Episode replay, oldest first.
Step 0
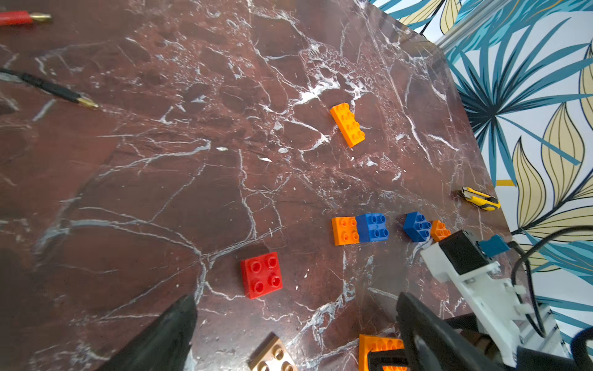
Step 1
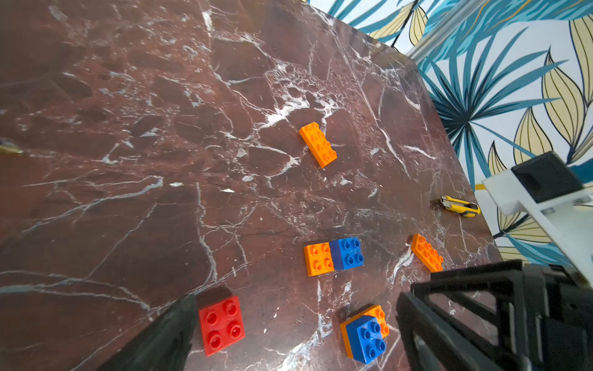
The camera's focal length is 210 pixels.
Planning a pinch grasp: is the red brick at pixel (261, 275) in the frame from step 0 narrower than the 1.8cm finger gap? no
